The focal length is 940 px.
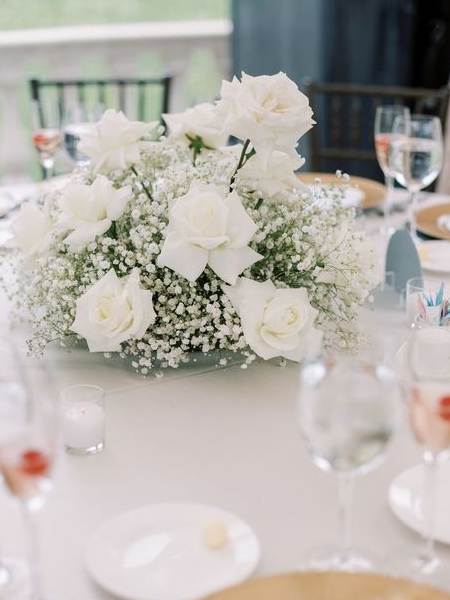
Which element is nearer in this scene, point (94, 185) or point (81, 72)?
point (94, 185)

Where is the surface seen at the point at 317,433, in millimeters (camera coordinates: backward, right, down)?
(-790, 78, 113)

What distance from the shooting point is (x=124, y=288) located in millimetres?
1222

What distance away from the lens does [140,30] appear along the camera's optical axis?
3784 millimetres

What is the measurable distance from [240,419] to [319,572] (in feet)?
1.26

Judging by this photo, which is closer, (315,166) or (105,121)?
(105,121)

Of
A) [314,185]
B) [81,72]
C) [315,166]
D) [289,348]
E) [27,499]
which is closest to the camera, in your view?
[27,499]

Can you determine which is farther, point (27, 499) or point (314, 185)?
point (314, 185)

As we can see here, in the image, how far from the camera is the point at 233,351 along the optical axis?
1.31m

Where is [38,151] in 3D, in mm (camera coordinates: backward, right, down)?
(-2106, -420, -334)

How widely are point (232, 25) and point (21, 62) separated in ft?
2.72

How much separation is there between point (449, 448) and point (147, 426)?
1.45 feet

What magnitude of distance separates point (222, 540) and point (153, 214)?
535 millimetres

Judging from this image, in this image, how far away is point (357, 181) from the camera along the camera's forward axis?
2.33m

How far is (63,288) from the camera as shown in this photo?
1.28 m

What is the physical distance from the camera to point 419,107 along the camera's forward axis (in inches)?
106

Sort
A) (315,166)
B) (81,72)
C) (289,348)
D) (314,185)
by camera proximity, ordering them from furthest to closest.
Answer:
1. (81,72)
2. (315,166)
3. (314,185)
4. (289,348)

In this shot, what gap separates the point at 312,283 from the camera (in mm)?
1307

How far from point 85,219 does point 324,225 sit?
336 millimetres

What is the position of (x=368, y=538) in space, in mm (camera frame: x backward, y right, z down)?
(-925, 142, 235)

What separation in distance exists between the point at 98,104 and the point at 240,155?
1009mm

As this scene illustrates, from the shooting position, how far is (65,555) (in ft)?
2.93

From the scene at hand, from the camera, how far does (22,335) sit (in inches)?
56.4
